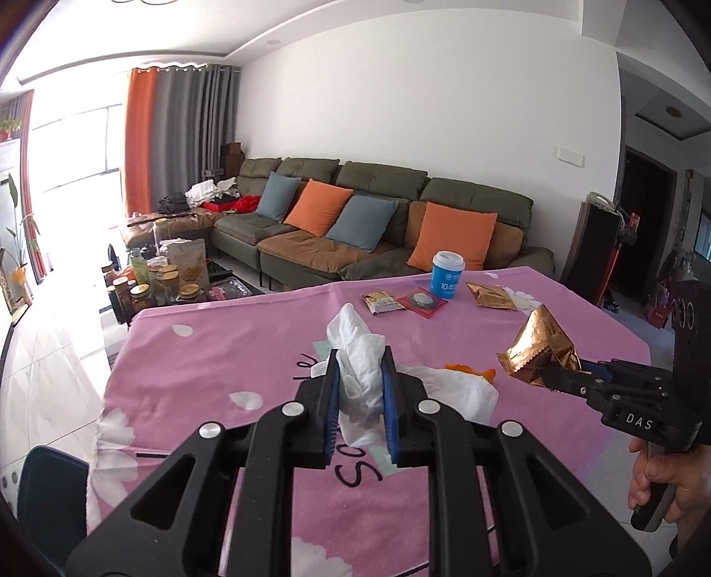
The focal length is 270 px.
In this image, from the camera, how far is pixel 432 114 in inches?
64.71

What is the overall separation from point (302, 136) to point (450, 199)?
1.74 meters

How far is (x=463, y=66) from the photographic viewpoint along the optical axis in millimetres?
1357

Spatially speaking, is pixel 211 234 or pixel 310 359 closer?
pixel 310 359

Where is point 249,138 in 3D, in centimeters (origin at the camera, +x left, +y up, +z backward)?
(142.8, 194.0, -297.4)

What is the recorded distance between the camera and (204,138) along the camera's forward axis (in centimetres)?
283.3

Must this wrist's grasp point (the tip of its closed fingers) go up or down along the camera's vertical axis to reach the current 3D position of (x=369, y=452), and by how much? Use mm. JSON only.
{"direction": "down", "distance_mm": 111}

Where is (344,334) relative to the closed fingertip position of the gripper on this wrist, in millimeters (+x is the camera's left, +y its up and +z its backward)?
(7, 11, -6)

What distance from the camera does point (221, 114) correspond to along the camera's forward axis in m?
2.87

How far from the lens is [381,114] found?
1884 mm

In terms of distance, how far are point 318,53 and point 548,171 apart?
7.935 feet

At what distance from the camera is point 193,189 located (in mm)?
2481

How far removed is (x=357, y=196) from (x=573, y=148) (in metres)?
1.52

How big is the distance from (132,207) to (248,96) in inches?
82.52

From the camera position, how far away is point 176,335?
30.6 cm

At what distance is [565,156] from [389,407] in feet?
6.25

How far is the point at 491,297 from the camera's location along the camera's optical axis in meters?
0.48

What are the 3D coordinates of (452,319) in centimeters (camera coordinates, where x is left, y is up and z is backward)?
(-15.1, -5.2, -42.5)

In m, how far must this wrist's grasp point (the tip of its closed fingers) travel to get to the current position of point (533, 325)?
0.15

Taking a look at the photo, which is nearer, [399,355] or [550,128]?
[399,355]

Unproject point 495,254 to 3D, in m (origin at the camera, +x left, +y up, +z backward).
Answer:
(-0.741, 0.177, -1.354)

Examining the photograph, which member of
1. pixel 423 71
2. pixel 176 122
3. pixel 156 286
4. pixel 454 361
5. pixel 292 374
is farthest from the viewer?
pixel 176 122

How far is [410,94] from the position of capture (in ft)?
5.52

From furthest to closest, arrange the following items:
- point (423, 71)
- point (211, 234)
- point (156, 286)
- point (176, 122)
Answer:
point (176, 122) > point (211, 234) > point (423, 71) > point (156, 286)

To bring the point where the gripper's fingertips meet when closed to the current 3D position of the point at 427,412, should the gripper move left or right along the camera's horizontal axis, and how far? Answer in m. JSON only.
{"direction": "right", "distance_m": 0.020}

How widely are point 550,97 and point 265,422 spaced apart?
2.05m

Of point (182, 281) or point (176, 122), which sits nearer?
point (182, 281)
